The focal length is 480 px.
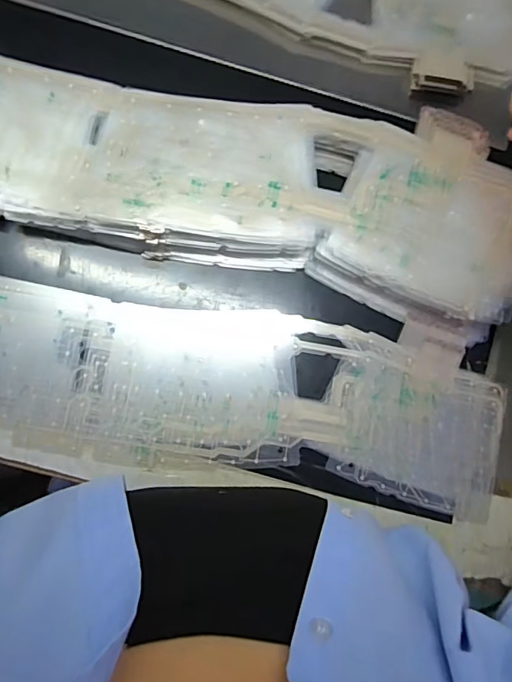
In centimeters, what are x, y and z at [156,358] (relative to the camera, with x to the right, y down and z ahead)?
(-7.8, 1.4, 37.1)

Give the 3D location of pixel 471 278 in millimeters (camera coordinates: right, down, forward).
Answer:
(161, -47, 374)

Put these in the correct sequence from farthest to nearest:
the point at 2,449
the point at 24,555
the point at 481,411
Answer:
1. the point at 481,411
2. the point at 2,449
3. the point at 24,555

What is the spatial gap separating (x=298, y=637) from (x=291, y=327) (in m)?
0.224

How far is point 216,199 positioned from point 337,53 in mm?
183

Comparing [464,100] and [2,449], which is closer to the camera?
[2,449]

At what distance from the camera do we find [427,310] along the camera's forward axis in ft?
1.306

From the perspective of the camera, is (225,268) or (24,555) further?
(225,268)

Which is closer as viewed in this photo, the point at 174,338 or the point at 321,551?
the point at 321,551

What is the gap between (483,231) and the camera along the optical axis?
384 mm

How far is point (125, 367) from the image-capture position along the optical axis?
1.200 ft

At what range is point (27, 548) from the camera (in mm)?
251

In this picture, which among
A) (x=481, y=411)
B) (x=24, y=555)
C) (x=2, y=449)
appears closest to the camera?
(x=24, y=555)

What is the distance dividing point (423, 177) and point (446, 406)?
7.11 inches

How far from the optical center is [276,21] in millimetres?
411

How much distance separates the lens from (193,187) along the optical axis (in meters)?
0.354

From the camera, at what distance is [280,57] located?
1.413 feet

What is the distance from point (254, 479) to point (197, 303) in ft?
0.476

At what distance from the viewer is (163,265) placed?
385 mm

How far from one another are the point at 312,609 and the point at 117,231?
0.910 ft

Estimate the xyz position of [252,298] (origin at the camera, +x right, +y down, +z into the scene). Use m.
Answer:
(-0.003, -0.034, 0.390)

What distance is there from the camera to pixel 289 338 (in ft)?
1.273

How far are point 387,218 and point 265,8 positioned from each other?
20.2 centimetres
